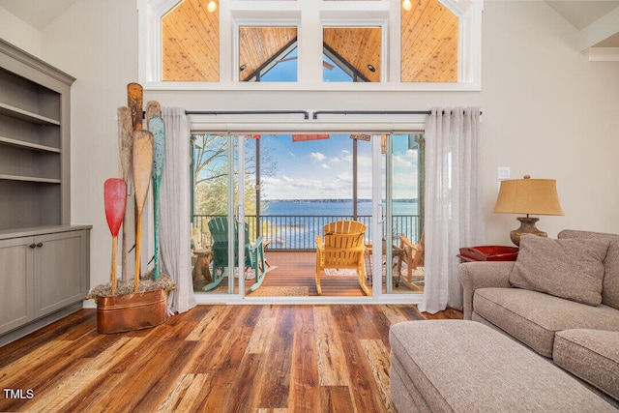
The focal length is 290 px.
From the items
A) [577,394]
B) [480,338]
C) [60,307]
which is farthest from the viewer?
[60,307]

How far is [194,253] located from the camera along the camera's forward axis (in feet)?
10.8

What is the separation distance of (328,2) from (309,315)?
3.40 m

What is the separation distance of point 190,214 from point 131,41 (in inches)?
78.3

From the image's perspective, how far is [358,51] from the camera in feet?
11.1

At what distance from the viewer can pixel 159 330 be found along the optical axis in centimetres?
259

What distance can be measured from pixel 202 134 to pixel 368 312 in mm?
2655

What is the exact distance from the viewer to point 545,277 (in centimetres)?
201

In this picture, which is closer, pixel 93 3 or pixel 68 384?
pixel 68 384

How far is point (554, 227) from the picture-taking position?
3182 mm

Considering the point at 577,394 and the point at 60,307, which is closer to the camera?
the point at 577,394

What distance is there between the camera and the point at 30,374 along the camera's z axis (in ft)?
6.31

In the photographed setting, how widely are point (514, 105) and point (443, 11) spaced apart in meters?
1.37

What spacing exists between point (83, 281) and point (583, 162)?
18.2 feet

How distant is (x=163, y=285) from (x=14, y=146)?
2.02m

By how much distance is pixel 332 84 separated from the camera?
3.18 metres

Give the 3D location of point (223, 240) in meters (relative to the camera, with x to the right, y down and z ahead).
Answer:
(-0.98, 0.39, 3.32)

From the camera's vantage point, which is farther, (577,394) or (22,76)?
(22,76)

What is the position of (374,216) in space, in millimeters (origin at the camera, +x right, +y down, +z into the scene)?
(749, 111, 3312)

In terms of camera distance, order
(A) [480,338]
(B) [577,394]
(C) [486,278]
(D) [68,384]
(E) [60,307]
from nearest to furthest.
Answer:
(B) [577,394] < (A) [480,338] < (D) [68,384] < (C) [486,278] < (E) [60,307]

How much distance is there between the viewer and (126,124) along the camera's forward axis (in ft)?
8.87

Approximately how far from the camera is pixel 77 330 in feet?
8.55

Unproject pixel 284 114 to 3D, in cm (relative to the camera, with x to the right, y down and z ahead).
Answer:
(-27, -101, 317)
